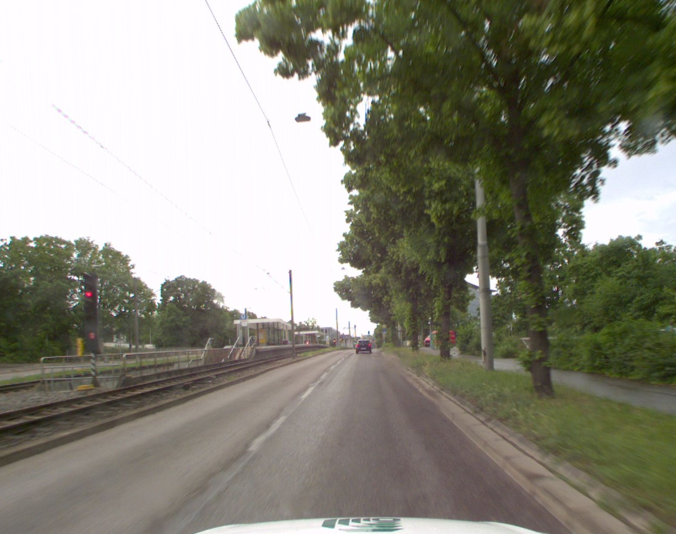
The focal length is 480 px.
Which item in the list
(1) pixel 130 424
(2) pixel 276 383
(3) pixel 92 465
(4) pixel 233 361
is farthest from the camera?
(4) pixel 233 361

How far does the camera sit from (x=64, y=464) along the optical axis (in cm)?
621

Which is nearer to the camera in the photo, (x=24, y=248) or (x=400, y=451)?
(x=400, y=451)

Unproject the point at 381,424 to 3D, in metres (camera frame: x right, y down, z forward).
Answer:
(0.80, 2.80, 8.29)

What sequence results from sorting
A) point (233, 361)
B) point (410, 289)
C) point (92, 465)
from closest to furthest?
point (92, 465), point (410, 289), point (233, 361)

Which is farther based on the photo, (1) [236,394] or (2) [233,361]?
(2) [233,361]

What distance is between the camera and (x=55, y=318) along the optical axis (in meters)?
56.6

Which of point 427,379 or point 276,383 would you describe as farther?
point 276,383

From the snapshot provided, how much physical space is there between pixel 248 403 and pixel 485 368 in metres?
7.84

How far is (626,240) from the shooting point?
4296 cm

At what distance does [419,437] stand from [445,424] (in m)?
1.16

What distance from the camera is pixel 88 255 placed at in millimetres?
64154

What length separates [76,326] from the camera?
56.4 meters

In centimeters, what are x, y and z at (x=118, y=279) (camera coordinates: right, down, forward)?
(-2594, 168, 5836)

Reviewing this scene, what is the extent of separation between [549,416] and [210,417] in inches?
261

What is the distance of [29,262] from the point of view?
5258 centimetres

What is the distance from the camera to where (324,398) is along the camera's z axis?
12287mm

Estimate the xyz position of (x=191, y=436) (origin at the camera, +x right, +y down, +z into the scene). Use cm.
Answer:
(-244, 280, 782)

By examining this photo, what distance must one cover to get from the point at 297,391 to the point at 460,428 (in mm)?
7421

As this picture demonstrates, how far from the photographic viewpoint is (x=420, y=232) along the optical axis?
60.9 ft

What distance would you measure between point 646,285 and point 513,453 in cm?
3704

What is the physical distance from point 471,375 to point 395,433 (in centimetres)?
615

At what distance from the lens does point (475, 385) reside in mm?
10592
